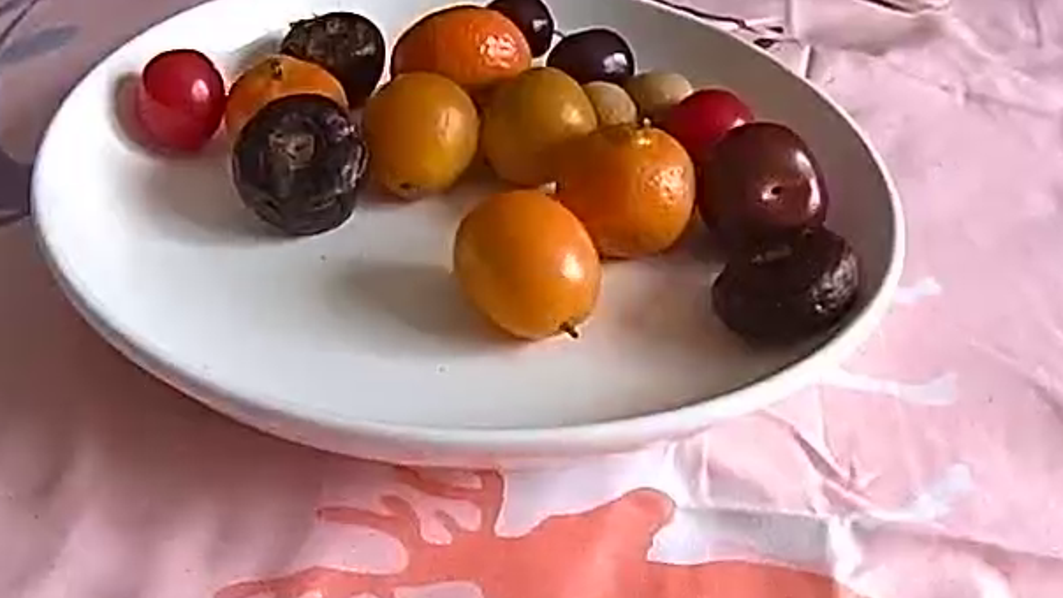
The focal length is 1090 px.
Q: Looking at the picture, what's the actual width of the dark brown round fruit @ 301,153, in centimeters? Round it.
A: About 4 cm, judging by the image.
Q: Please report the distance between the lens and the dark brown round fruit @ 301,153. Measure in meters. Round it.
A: Roughly 0.30 m from the viewpoint.
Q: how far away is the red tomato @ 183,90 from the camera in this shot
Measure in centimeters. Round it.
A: It's 32 cm away.
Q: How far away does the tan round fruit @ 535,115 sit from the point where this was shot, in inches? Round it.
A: It's 12 in away.
